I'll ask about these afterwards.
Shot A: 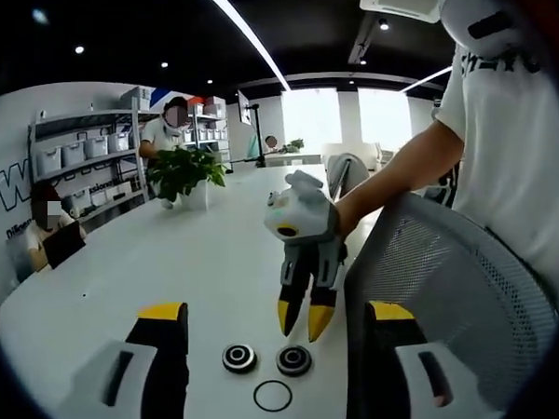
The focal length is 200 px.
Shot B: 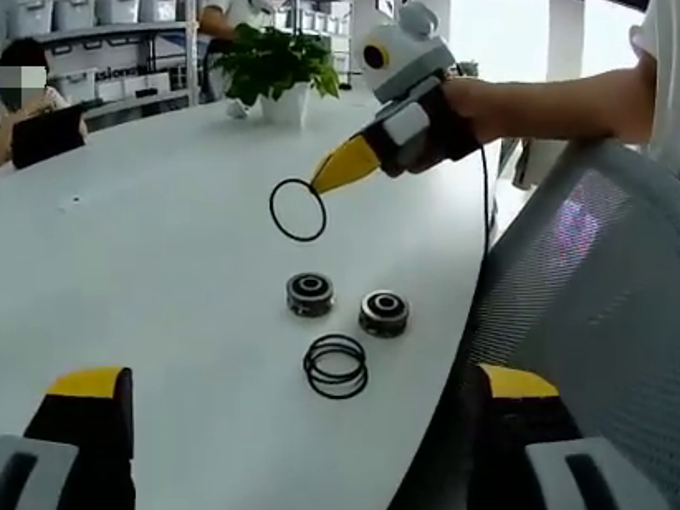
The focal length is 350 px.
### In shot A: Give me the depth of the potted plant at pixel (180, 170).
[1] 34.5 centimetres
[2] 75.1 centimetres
[2] 75.1 centimetres

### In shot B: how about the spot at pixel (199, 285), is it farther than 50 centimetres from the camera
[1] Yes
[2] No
[2] No

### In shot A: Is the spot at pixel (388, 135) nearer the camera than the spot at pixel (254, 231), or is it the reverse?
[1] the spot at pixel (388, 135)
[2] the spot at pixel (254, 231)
[2] the spot at pixel (254, 231)

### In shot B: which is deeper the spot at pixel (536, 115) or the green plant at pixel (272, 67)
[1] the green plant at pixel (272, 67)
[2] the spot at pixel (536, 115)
[1] the green plant at pixel (272, 67)

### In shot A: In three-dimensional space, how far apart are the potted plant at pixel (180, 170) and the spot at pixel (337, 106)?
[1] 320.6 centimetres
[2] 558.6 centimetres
[2] 558.6 centimetres

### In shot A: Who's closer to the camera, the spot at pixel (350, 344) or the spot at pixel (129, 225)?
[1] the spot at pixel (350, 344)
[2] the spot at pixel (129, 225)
[1] the spot at pixel (350, 344)

